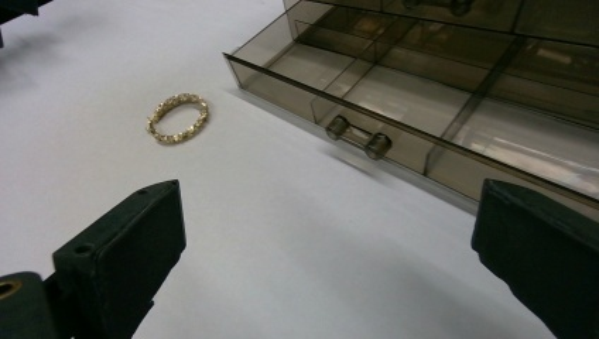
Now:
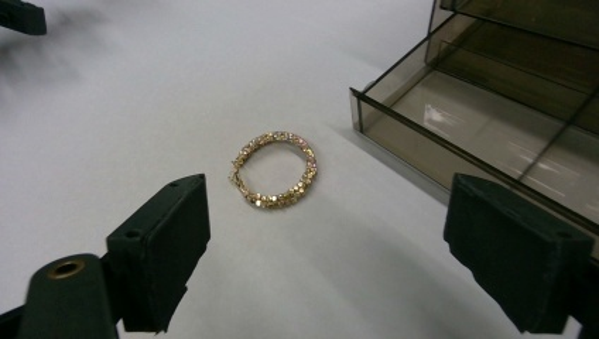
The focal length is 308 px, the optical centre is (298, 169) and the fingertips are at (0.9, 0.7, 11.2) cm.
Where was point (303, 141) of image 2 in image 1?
[201, 99]
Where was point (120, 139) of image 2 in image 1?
[67, 119]
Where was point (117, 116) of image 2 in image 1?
[66, 105]
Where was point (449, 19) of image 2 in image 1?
[299, 3]
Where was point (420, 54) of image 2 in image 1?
[282, 27]
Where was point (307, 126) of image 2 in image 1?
[206, 91]
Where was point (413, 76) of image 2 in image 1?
[283, 49]
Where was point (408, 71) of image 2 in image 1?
[271, 41]
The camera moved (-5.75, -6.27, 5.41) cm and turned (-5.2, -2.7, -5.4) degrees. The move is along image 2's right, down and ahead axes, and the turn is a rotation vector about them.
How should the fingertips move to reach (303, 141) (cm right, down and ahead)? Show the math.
In image 1: (201, 99)
Lens distortion: small
Without the rotation = (201, 99) rotated by (5.2, 2.7, 5.4) degrees = (223, 62)
Disparity in x = 223 - 303 = -80 px
Pixels from centre = 223 - 298 = -75 px
Depth = (focal length * move right - pixels from centre * move ahead) / disparity = (308 * (-5.75) - (-75) * 5.41) / (-80) = (-1771 - (-405.75)) / (-80) = -1365.25 / (-80) = 17.1 cm
Right of the camera = (x - centre x) * depth / focal length = (303 - 298) * 17.1 / 308 = 0.3 cm
Down from the camera = (y - centre y) * depth / focal length = (141 - 169) * 17.1 / 308 = -1.6 cm
From the fingertips = (right, down, depth) - fingertips = (0.3, -1.6, 17.1) - (0.9, 0.7, 11.2) = (-0.6, -2.3, 5.9) cm
Would closing now pinch that exact spot? no
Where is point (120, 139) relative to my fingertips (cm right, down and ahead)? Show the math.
In image 1: (67, 119)
Lens distortion: small
Without the rotation = (67, 119) rotated by (5.2, 2.7, 5.4) degrees = (91, 71)
Disparity in y = 71 - 139 = -68 px
Pixels from centre = 71 - 169 = -98 px
Depth = (focal length * move down - pixels from centre * move ahead) / disparity = (308 * (-6.27) - (-98) * 5.41) / (-68) = (-1931.16 - (-530.18)) / (-68) = -1400.98 / (-68) = 20.6 cm
Right of the camera = (x - centre x) * depth / focal length = (120 - 298) * 20.6 / 308 = -11.9 cm
Down from the camera = (y - centre y) * depth / focal length = (139 - 169) * 20.6 / 308 = -2.0 cm
From the fingertips = (right, down, depth) - fingertips = (-11.9, -2.0, 20.6) - (0.9, 0.7, 11.2) = (-12.8, -2.7, 9.4) cm
Would closing now pinch that exact spot? no
